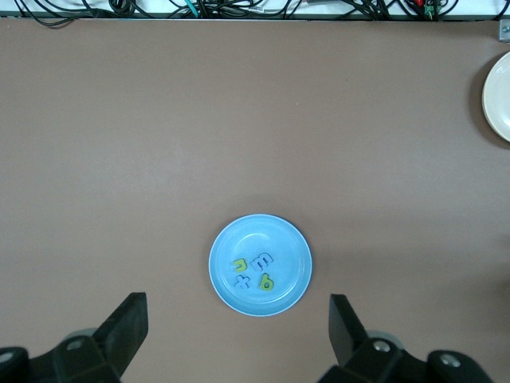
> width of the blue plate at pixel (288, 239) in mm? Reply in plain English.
It measures about 201 mm.
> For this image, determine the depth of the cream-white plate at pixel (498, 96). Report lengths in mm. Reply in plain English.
About 609 mm from the camera.
